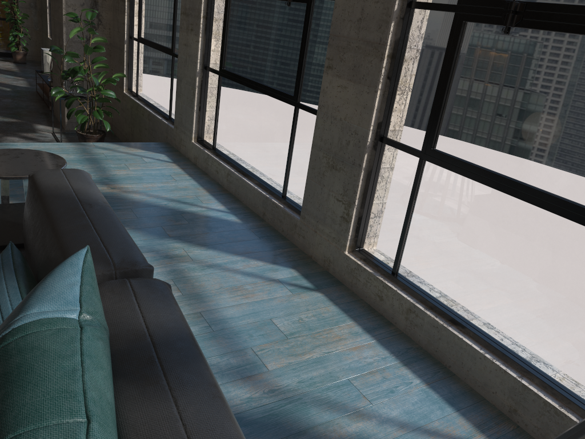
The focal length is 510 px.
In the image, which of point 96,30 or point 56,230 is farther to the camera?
point 96,30

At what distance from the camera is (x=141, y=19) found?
5582 millimetres

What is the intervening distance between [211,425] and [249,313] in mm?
1563

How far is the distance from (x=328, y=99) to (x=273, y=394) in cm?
159

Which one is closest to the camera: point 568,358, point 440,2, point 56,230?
point 56,230

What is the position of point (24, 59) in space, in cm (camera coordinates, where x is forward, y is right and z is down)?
(1087, -574, -342)

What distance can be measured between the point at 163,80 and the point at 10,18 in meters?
7.59

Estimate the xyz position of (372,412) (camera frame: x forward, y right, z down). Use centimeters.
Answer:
(188, 30, 72)

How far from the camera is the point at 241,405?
182 cm

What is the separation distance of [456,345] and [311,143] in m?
1.46

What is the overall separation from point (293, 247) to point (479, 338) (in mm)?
1319

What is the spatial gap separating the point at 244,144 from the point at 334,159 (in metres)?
1.21

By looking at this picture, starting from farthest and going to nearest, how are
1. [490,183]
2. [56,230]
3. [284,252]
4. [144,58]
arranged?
[144,58] > [284,252] > [490,183] > [56,230]

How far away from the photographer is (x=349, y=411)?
187 centimetres

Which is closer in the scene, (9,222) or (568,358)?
(568,358)

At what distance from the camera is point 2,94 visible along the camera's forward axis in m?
7.89

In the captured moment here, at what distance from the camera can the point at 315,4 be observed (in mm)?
2904

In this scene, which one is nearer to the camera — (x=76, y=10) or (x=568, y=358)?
(x=568, y=358)

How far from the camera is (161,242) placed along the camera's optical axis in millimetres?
2936

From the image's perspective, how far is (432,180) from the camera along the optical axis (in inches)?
89.7

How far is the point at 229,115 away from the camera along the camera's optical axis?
3944mm

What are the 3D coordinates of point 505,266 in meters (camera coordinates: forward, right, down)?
(2.00, 0.84, 0.18)

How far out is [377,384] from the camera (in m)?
2.04
